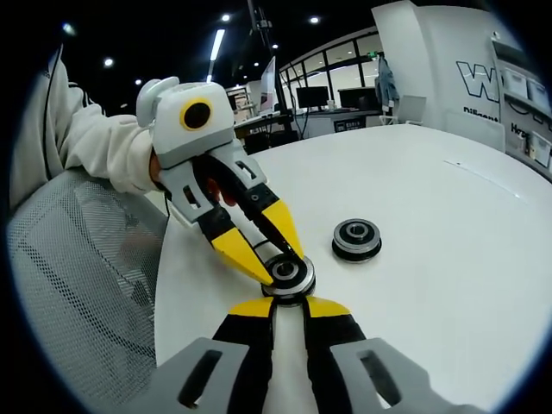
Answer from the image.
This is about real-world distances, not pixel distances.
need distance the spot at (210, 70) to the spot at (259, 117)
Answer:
167.2 in
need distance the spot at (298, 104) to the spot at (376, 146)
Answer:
94.8 in
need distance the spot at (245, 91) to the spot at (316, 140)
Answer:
208.4 in
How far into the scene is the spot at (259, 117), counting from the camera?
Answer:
24.5 in
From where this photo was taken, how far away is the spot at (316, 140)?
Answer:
22.8 in
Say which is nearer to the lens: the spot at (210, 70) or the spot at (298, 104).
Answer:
the spot at (298, 104)
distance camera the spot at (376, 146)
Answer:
16.8 in
